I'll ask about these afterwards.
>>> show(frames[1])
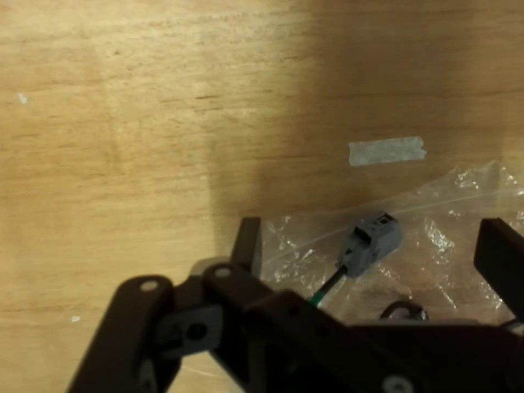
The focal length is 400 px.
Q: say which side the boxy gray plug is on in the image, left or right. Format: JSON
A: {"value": "right"}
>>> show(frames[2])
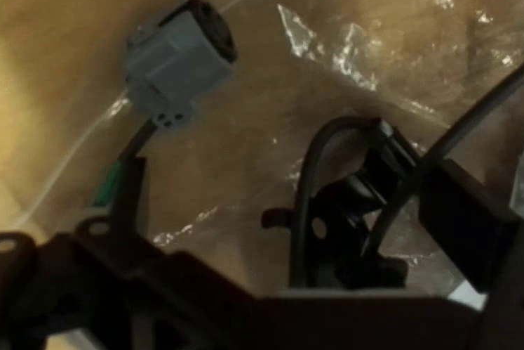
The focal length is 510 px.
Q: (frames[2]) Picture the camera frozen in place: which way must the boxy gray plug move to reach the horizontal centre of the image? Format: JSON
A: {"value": "right"}
